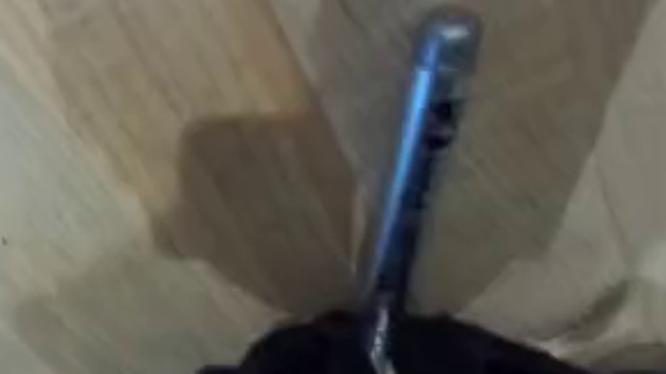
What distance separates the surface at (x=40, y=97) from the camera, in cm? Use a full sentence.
From the lens, the surface at (x=40, y=97) is about 15.7 centimetres away.
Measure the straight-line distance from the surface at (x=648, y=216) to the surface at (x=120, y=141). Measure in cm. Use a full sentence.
The distance from the surface at (x=648, y=216) to the surface at (x=120, y=141) is 11.6 centimetres.
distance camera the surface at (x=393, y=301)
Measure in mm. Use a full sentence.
The distance between the lens and the surface at (x=393, y=301) is 204 millimetres.
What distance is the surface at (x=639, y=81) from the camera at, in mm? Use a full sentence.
The surface at (x=639, y=81) sits 176 millimetres from the camera.
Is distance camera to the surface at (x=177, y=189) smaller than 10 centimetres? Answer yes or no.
No
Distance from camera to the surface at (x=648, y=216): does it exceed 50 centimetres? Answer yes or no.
No
